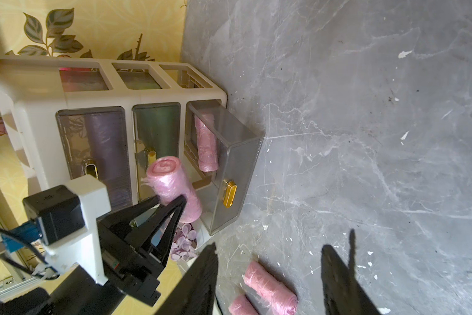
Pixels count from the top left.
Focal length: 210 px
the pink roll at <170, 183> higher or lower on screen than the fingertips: higher
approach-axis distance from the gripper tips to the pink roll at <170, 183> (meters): 0.135
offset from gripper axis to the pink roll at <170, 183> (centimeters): 11.1 to the left, 7.0 down
